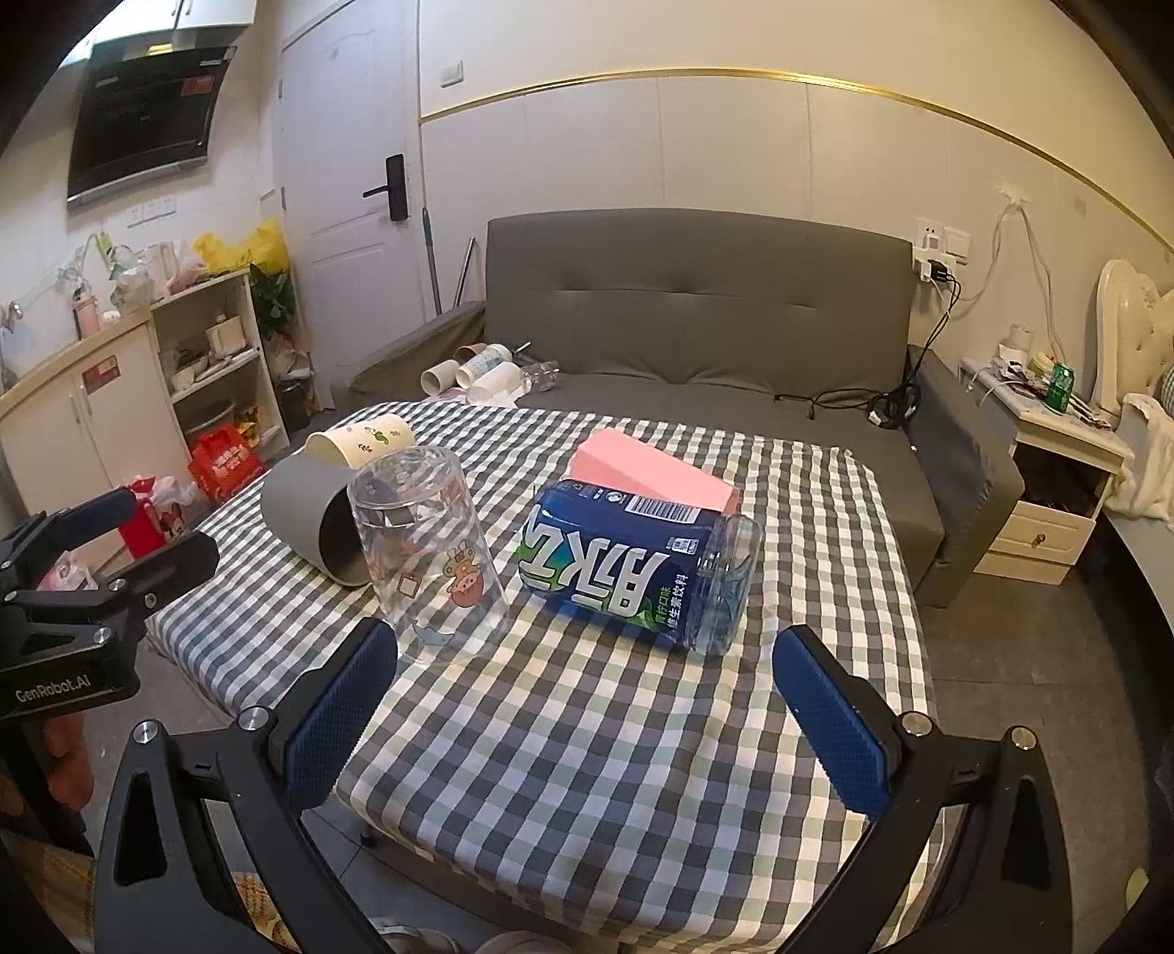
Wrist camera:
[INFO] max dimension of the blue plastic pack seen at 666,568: 10.9 cm
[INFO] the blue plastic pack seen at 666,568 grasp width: 5.9 cm
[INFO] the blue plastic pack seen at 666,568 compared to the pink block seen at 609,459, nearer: the blue plastic pack
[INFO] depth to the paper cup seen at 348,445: 30.7 cm
